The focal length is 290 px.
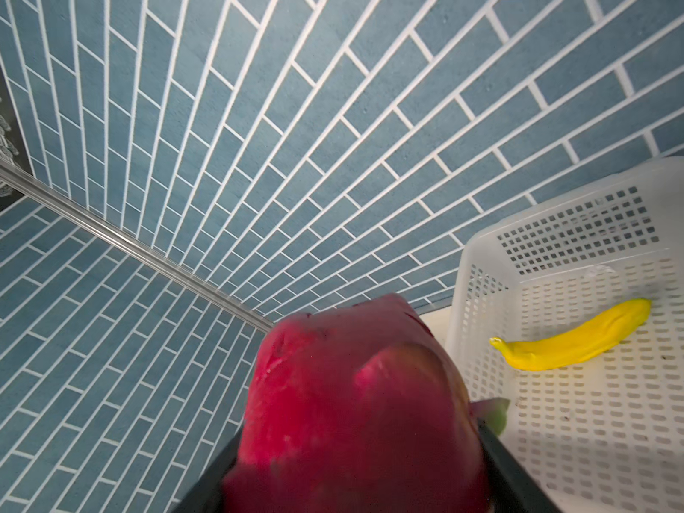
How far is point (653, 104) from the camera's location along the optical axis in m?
0.289

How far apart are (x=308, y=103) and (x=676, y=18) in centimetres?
37.4

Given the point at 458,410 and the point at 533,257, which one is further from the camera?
the point at 533,257

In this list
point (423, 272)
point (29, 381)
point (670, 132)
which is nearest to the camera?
point (670, 132)

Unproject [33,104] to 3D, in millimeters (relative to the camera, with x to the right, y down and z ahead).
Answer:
(-562, -258, 574)

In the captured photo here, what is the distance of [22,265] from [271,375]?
3.146 ft

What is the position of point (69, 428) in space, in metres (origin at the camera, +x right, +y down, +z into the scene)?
(-0.598, 0.354, 0.654)

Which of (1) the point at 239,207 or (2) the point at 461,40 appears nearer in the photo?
(2) the point at 461,40

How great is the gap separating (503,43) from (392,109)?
0.430 feet

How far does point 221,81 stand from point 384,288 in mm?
463

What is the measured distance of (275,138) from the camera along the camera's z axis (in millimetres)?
462

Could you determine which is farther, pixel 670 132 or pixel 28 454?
pixel 28 454

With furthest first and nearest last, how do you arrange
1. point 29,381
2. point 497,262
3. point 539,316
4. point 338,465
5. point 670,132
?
point 29,381, point 497,262, point 539,316, point 670,132, point 338,465

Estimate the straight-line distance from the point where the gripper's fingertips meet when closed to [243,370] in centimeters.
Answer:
91.5

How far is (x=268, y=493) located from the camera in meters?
0.061

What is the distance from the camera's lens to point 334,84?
378 millimetres

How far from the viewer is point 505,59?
305 mm

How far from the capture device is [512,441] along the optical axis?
34.7 centimetres

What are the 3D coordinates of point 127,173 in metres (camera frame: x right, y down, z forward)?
(-0.447, -0.160, 0.639)

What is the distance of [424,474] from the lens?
6.2cm

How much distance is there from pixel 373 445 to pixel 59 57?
2.235ft

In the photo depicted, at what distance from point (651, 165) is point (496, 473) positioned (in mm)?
402

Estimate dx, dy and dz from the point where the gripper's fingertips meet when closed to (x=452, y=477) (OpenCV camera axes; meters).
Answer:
(0.021, -0.007, -0.029)

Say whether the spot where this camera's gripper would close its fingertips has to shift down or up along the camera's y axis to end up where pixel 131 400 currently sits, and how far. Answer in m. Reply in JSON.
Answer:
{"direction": "down", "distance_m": 0.280}

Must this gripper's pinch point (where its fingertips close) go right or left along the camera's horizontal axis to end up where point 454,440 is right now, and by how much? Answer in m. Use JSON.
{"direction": "right", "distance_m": 0.023}

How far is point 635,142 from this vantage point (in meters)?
0.314

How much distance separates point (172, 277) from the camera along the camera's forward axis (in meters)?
0.879
